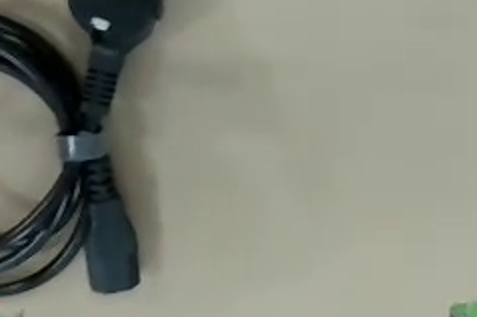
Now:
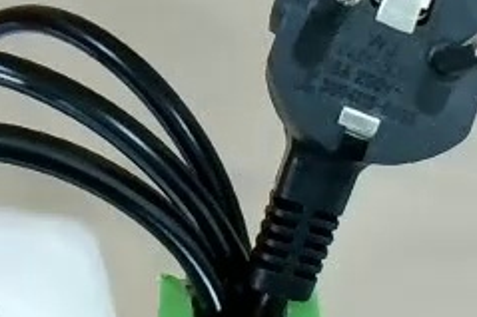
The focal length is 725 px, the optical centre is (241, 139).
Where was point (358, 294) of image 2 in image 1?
out of view
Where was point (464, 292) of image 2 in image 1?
out of view
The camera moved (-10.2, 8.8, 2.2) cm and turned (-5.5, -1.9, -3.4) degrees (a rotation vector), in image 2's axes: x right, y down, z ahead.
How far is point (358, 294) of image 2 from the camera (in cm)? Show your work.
In image 1: out of view, so can't triangulate
Estimated depth ≈ 36.5 cm
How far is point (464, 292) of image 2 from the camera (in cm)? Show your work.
In image 1: out of view, so can't triangulate
Estimated depth ≈ 35.5 cm
